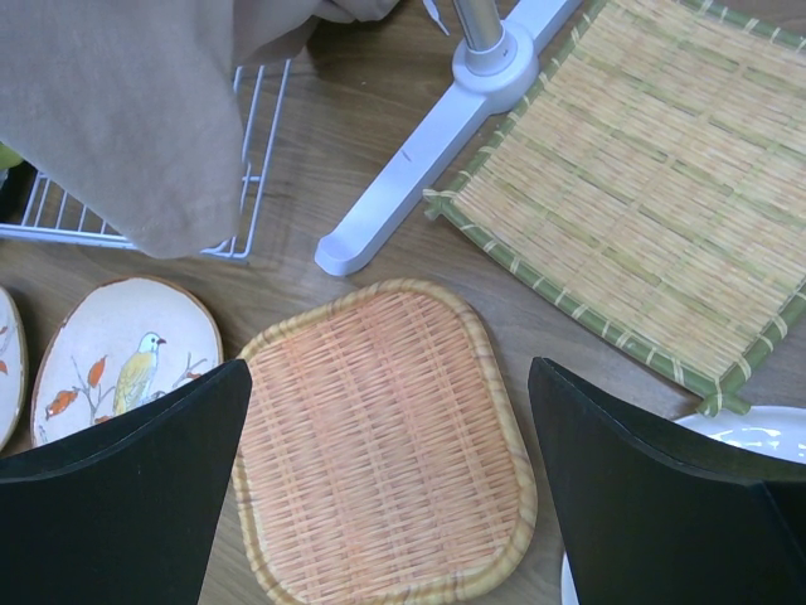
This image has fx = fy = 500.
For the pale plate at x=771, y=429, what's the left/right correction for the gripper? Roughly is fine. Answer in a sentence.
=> That's 0.20 metres to the right.
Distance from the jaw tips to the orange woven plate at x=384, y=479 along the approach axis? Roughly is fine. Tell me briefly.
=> About 0.04 metres along the axis.
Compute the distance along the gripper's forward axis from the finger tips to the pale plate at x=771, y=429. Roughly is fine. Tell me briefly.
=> Around 0.03 metres to go.
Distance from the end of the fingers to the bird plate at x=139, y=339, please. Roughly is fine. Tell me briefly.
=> roughly 0.34 metres
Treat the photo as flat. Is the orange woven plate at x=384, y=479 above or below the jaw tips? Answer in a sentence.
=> In the photo, the orange woven plate at x=384, y=479 is below the jaw tips.
